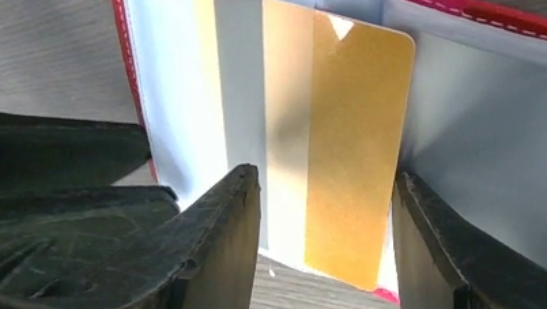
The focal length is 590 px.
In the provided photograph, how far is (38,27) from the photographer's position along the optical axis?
0.218m

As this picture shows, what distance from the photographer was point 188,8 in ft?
0.526

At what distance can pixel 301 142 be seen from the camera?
0.536 feet

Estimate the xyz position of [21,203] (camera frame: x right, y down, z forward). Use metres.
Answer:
(-0.065, 0.012, 0.161)

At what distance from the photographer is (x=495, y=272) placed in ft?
0.265

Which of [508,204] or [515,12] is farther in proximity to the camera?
[508,204]

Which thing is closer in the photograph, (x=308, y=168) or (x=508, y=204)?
(x=508, y=204)

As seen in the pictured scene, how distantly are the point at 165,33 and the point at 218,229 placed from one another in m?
0.085

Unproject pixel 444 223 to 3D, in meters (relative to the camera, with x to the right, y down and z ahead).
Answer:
(0.031, 0.012, 0.103)

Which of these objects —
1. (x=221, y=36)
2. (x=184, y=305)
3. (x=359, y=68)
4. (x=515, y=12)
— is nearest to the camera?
(x=184, y=305)

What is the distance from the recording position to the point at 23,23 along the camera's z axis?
22.2cm

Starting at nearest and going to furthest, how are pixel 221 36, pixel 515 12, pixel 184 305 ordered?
1. pixel 184 305
2. pixel 515 12
3. pixel 221 36

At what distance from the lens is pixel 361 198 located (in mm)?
164

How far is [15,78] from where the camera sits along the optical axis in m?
0.251

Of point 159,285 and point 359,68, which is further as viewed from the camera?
point 359,68

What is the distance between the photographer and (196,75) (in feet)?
0.568

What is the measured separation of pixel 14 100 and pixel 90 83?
6.4 centimetres

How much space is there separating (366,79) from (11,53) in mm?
163

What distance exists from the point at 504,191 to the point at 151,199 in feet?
0.333

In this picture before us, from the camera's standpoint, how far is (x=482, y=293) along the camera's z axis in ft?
0.231

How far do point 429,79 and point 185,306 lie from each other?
0.082 meters

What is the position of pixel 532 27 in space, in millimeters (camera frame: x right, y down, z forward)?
(50, -25, 108)
